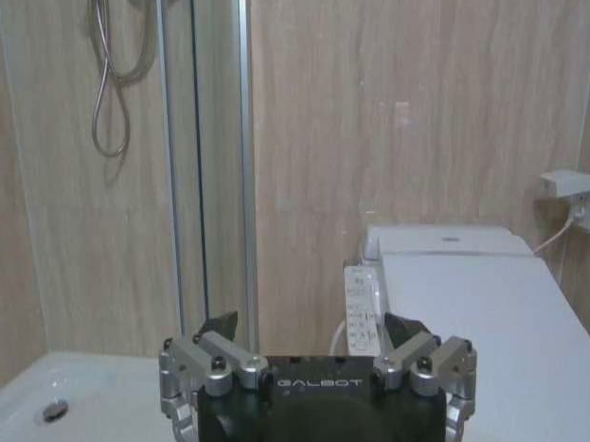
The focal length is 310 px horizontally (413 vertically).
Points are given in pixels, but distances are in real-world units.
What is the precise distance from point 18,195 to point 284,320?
1.035 metres

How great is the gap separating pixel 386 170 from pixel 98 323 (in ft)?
3.844

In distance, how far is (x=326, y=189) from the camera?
109.6cm

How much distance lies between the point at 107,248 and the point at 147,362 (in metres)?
0.359

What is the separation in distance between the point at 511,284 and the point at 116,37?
1311 millimetres

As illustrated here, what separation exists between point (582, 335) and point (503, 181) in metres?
0.524

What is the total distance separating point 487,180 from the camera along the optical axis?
1.020 m

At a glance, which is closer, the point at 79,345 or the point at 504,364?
the point at 504,364

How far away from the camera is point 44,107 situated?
112.8 cm

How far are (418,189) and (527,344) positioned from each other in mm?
553

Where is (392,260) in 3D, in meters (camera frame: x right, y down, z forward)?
(0.247, 0.076, 0.775)

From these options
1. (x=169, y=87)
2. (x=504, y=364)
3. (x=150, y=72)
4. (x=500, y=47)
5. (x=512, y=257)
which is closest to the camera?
(x=504, y=364)

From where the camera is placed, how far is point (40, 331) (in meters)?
1.214

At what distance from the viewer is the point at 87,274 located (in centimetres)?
118.0

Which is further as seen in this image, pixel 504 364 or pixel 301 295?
pixel 301 295

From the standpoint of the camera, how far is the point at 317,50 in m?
1.038

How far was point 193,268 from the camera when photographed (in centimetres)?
68.9

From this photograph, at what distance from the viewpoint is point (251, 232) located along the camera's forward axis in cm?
108.8

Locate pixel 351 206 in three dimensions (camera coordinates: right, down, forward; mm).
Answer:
(202, -38, 1097)

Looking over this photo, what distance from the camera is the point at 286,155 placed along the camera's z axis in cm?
109.3

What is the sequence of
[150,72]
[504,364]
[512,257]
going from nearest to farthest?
[504,364] < [512,257] < [150,72]

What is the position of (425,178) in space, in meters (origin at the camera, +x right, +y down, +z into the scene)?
(0.451, -0.110, 1.051)

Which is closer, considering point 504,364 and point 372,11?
point 504,364
